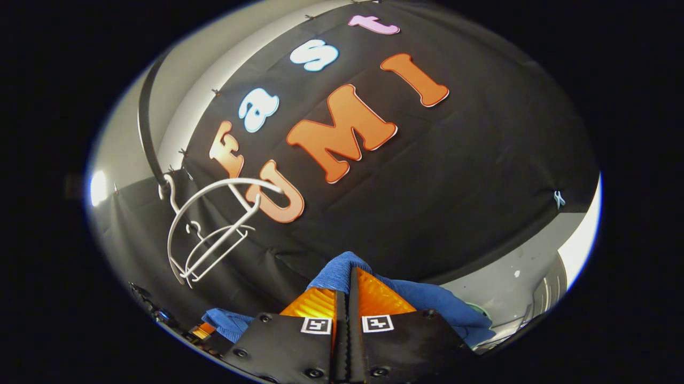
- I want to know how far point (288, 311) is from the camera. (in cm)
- The camera is 7.7 cm from point (288, 311).
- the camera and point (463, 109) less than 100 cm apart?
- Yes.
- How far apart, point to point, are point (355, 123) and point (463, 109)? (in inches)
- About 20.0 in.
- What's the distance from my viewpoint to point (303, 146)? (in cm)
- About 70.4 cm.
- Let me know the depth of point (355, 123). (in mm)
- The camera is 639 mm from point (355, 123).
